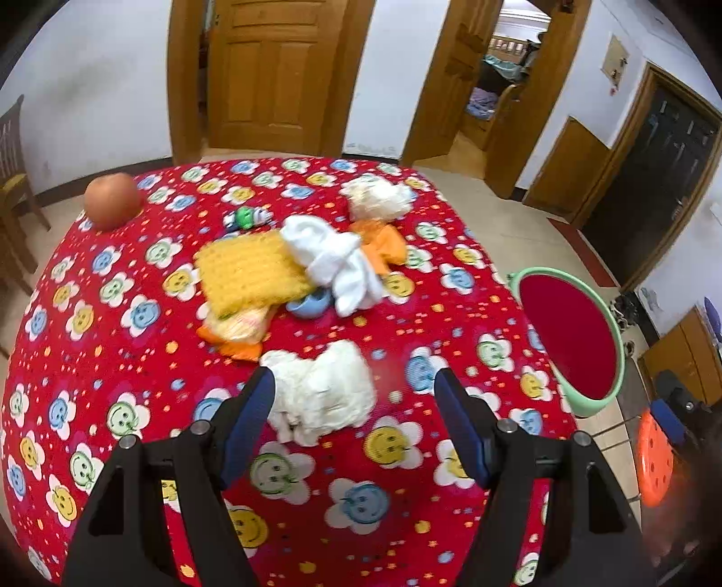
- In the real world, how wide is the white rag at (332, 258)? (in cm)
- 4.5 centimetres.
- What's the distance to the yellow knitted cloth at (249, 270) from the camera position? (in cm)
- 17.7 centimetres.
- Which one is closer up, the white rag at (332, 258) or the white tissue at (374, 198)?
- The white rag.
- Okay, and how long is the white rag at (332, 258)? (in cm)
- 8.0 centimetres.
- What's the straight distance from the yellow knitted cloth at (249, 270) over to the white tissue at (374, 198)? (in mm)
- 137 millimetres.
